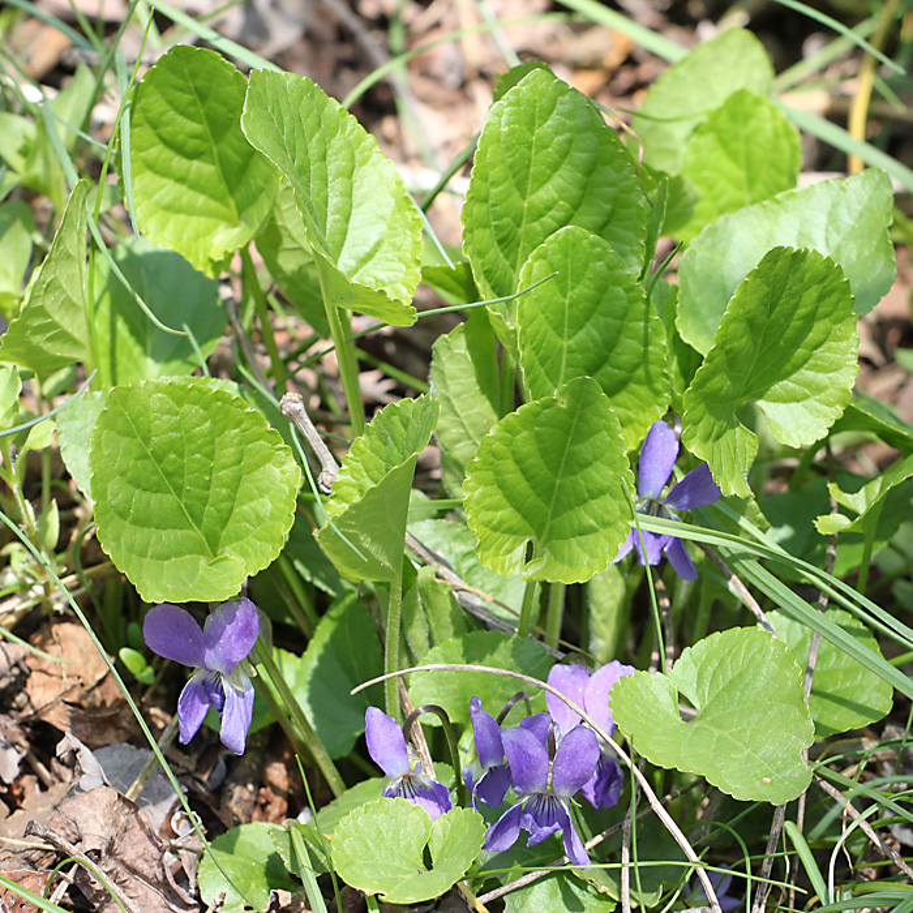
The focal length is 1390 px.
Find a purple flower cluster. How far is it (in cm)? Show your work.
Position in the image: (522, 763)
Edges: (389, 784), (608, 750)
Apparent size = sqrt((608 - 389)^2 + (784 - 750)^2) = 222 px
True size ≈ 3.0 cm
Depth = focal length * true size / apparent size = 1390 * 3.0 / 222 = 18.8 cm
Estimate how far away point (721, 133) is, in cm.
25.8
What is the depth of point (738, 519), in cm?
21.6
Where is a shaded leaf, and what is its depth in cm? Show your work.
Position in the image: (339, 196)
Edges: (266, 71), (410, 324)
Apparent size = sqrt((410 - 266)^2 + (324 - 71)^2) = 291 px
True size ≈ 4.2 cm
Depth = focal length * true size / apparent size = 1390 * 4.2 / 291 = 20.1 cm
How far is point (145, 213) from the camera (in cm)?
21.6
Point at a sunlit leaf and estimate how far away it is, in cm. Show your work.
Position in the image: (774, 363)
Edges: (714, 478), (828, 261)
Apparent size = sqrt((828 - 714)^2 + (478 - 261)^2) = 245 px
True size ≈ 3.5 cm
Depth = focal length * true size / apparent size = 1390 * 3.5 / 245 = 19.9 cm
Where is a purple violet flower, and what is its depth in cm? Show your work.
Position in the image: (672, 502)
Edges: (668, 425), (676, 573)
Apparent size = sqrt((676 - 668)^2 + (573 - 425)^2) = 148 px
True size ≈ 2.2 cm
Depth = focal length * true size / apparent size = 1390 * 2.2 / 148 = 20.7 cm
